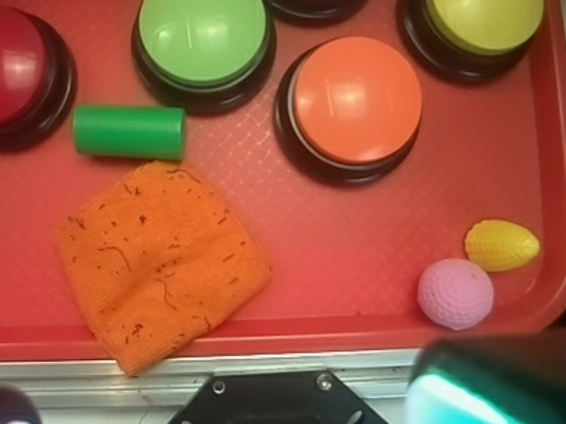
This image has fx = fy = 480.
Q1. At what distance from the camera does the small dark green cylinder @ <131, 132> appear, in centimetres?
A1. About 26.2 centimetres.

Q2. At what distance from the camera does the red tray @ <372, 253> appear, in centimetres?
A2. About 29.2 centimetres.

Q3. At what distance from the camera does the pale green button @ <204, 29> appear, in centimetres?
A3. About 26.0 centimetres.

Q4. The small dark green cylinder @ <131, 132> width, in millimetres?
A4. roughly 29 millimetres

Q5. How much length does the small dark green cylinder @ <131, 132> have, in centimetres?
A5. I'd guess 6.4 centimetres.

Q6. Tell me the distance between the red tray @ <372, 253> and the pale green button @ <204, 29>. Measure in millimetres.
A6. Somewhere around 163 millimetres.

